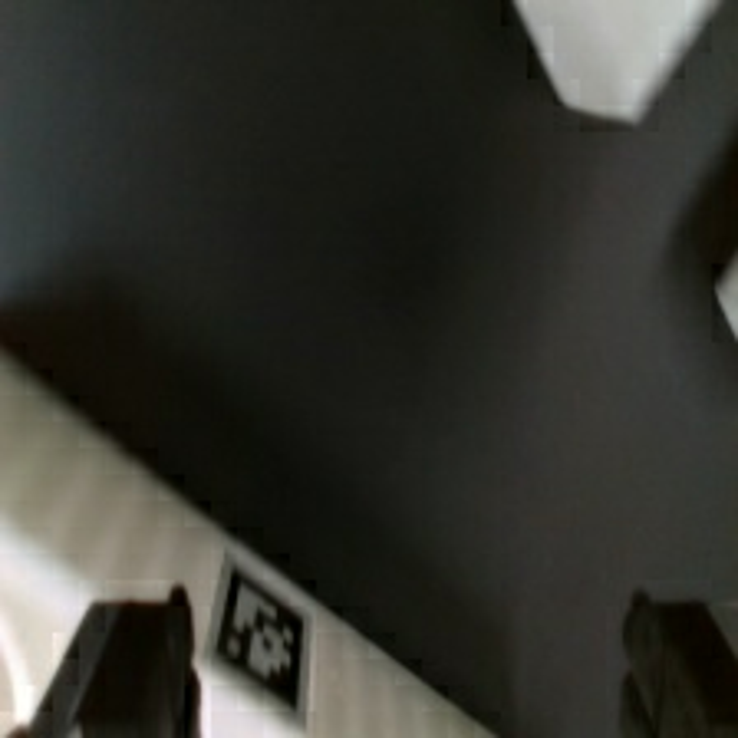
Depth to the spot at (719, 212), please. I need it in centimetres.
It's roughly 13.2 cm from the lens.

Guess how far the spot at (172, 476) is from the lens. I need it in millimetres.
Estimated at 133 mm.

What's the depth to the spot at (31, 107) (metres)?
That's 0.116 m.

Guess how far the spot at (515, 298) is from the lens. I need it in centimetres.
Depth: 13.2 cm.

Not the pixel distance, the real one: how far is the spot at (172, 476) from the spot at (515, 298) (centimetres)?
About 9.1 cm.

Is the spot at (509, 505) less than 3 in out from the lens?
No

